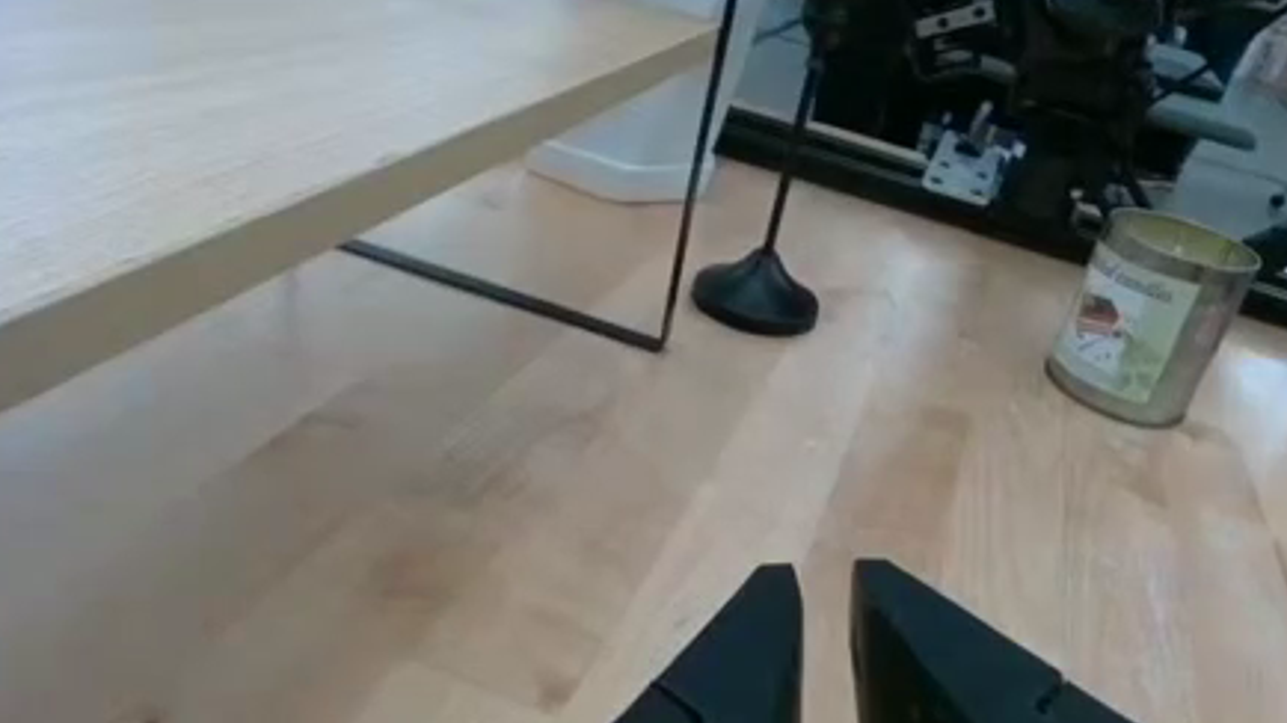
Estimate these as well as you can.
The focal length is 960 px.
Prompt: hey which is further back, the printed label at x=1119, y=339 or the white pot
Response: The white pot.

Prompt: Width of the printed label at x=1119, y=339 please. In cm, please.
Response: 4.9cm.

